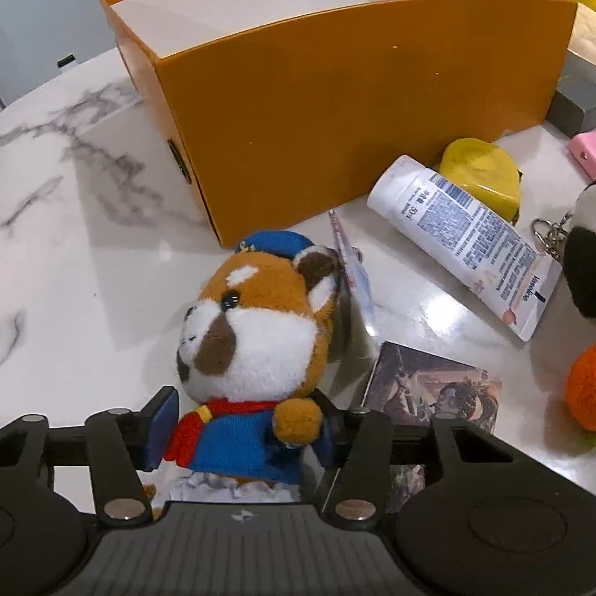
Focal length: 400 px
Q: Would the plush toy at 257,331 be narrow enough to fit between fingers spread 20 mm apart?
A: no
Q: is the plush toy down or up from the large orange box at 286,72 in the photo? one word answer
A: down
